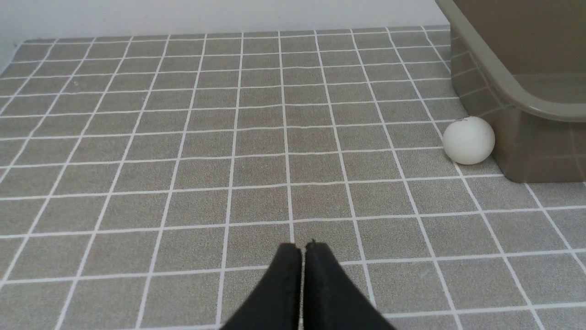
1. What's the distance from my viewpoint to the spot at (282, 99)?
Depth: 433 millimeters.
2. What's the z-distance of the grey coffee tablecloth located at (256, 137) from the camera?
Depth: 386 millimeters.
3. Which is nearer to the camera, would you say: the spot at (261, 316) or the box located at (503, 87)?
The spot at (261, 316).
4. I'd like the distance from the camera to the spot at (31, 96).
The spot at (31, 96) sits about 433 millimeters away.
